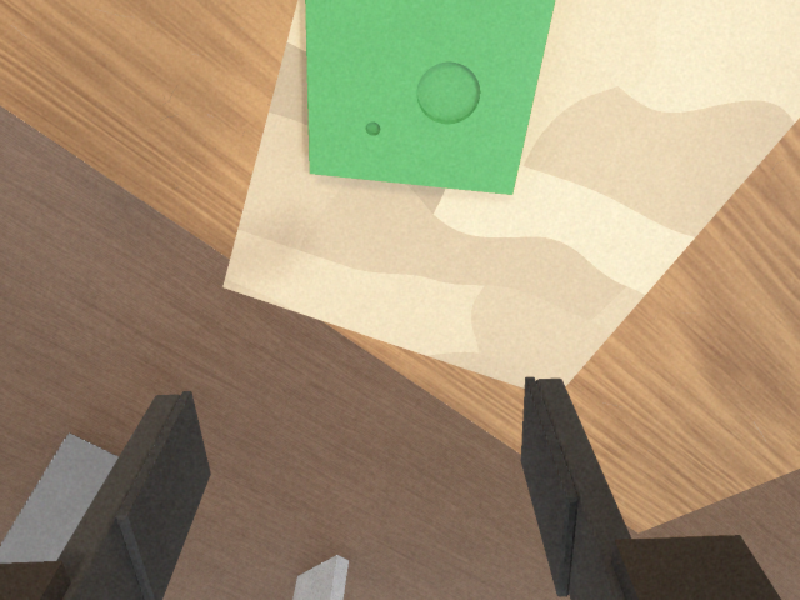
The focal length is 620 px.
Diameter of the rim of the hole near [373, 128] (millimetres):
8 mm
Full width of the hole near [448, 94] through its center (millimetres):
31 mm
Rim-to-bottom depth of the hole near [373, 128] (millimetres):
4 mm
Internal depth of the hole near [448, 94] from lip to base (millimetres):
4 mm
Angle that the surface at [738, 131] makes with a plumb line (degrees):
90°
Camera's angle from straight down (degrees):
40°
